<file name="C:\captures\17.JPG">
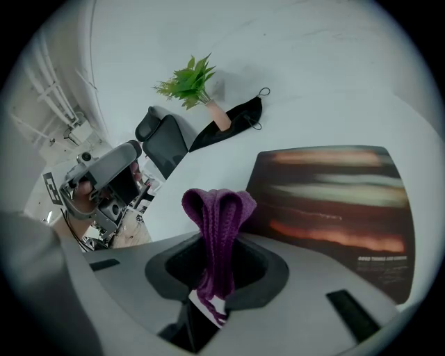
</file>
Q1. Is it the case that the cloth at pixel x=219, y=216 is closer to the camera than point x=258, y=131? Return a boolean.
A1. true

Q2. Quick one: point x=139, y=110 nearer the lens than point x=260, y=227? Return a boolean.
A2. false

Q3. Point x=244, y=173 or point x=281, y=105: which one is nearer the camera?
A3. point x=244, y=173

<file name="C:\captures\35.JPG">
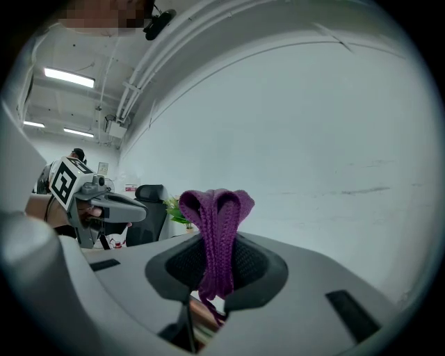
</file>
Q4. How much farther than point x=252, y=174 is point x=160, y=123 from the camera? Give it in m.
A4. 0.667

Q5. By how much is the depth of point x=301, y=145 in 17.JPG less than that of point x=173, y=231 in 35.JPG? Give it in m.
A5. 0.608

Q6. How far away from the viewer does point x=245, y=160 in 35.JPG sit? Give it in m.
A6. 0.512

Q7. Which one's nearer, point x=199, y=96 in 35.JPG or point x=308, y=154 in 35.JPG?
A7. point x=308, y=154 in 35.JPG

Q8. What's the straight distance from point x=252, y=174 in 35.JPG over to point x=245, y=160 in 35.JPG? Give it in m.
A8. 0.081

